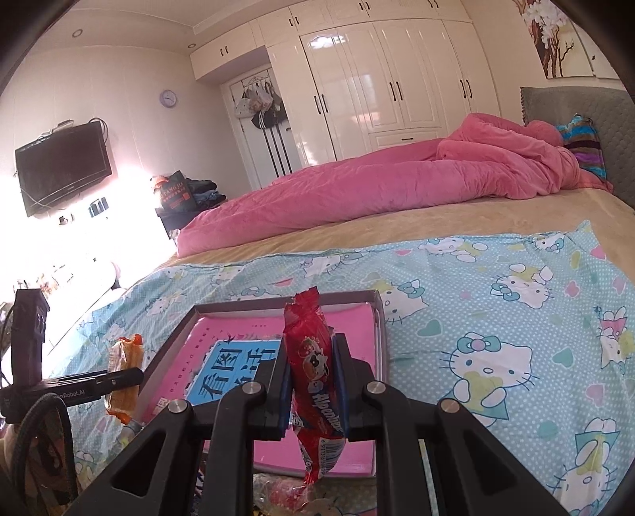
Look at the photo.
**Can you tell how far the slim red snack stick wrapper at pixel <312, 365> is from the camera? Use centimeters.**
9.7 cm

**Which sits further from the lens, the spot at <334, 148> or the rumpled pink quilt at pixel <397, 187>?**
The spot at <334, 148>

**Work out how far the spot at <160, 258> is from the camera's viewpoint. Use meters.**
1.463 m

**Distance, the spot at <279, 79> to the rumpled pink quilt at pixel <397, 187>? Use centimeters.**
243.5 cm

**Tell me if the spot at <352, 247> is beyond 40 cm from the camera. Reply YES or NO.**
YES

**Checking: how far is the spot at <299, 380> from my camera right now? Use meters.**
0.097 m

